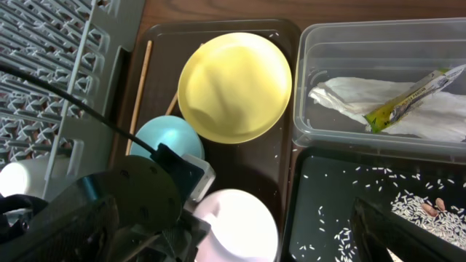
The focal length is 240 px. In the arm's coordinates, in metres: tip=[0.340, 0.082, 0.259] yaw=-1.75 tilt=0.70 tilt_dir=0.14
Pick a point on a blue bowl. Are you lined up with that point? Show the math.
Blue bowl: at (167, 130)
Where the gripper would land, going straight down: (278, 193)
Offset right in the image ≈ -0.165 m
Offset up in the image ≈ 0.095 m
Image right, in the arm's axes = (cos(yaw), sin(yaw)) = (cos(-1.75), sin(-1.75)) = (-0.178, -0.984)
Image up, in the arm's axes = (-sin(yaw), cos(yaw)) = (0.984, -0.178)
Move = offset right × image right + offset up × image up = -0.165 × (-0.178, -0.984) + 0.095 × (0.984, -0.178) = (0.123, 0.145) m
New position = tip + move = (0.340, 0.082) + (0.123, 0.145) = (0.463, 0.227) m
Distance to move = √(0.123² + 0.145²) = 0.190 m
Lined up (within 0.02 m)? 0.190 ≥ 0.02, so no
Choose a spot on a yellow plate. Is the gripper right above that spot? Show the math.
Yellow plate: at (235, 83)
Where the gripper would land, going straight down: (278, 193)
Offset right in the image ≈ -0.062 m
Offset up in the image ≈ 0.176 m
Image right, in the arm's axes = (cos(yaw), sin(yaw)) = (cos(-1.75), sin(-1.75)) = (-0.178, -0.984)
Image up, in the arm's axes = (-sin(yaw), cos(yaw)) = (0.984, -0.178)
Move = offset right × image right + offset up × image up = -0.062 × (-0.178, -0.984) + 0.176 × (0.984, -0.178) = (0.184, 0.030) m
New position = tip + move = (0.340, 0.082) + (0.184, 0.030) = (0.524, 0.112) m
Distance to move = √(0.184² + 0.030²) = 0.186 m
Lined up (within 0.02 m)? 0.186 ≥ 0.02, so no
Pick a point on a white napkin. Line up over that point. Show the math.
White napkin: at (353, 95)
Where the gripper would land, going straight down: (278, 193)
Offset right in the image ≈ 0.108 m
Offset up in the image ≈ 0.132 m
Image right, in the arm's axes = (cos(yaw), sin(yaw)) = (cos(-1.75), sin(-1.75)) = (-0.178, -0.984)
Image up, in the arm's axes = (-sin(yaw), cos(yaw)) = (0.984, -0.178)
Move = offset right × image right + offset up × image up = 0.108 × (-0.178, -0.984) + 0.132 × (0.984, -0.178) = (0.111, -0.130) m
New position = tip + move = (0.340, 0.082) + (0.111, -0.130) = (0.451, -0.048) m
Distance to move = √(0.111² + (-0.130)²) = 0.171 m
Lined up to begin with (within 0.02 m)? 0.171 ≥ 0.02, so no
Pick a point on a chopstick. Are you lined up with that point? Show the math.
Chopstick: at (149, 43)
Where the gripper would land, going straight down: (278, 193)
Offset right in the image ≈ -0.230 m
Offset up in the image ≈ 0.274 m
Image right, in the arm's axes = (cos(yaw), sin(yaw)) = (cos(-1.75), sin(-1.75)) = (-0.178, -0.984)
Image up, in the arm's axes = (-sin(yaw), cos(yaw)) = (0.984, -0.178)
Move = offset right × image right + offset up × image up = -0.230 × (-0.178, -0.984) + 0.274 × (0.984, -0.178) = (0.311, 0.178) m
New position = tip + move = (0.340, 0.082) + (0.311, 0.178) = (0.651, 0.260) m
Distance to move = √(0.311² + 0.178²) = 0.358 m
Lined up (within 0.02 m)? 0.358 ≥ 0.02, so no
